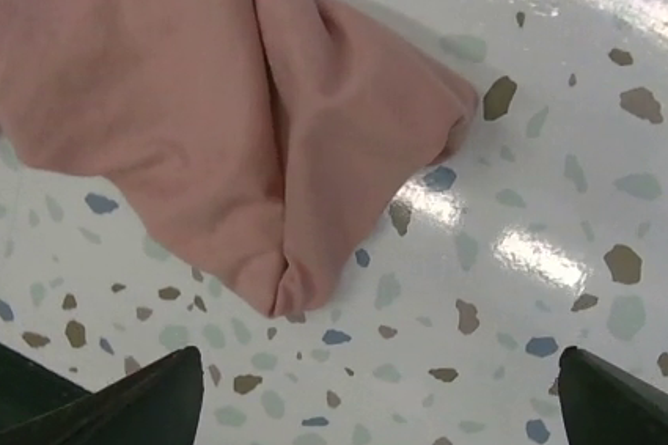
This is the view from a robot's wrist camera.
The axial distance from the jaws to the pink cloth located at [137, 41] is 183 millimeters.
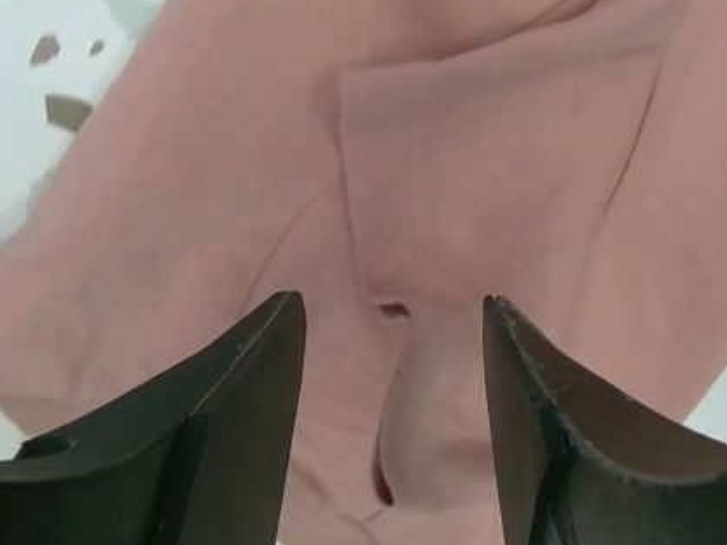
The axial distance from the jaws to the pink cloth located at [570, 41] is 64 millimeters.
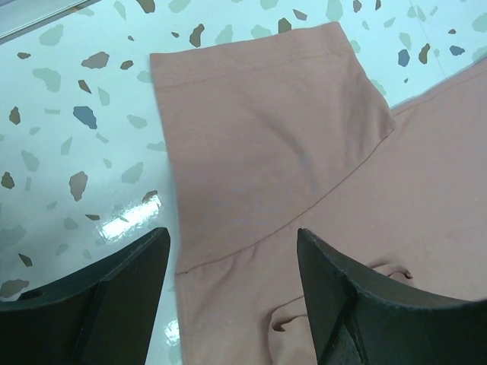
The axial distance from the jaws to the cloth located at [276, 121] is 125 millimeters.
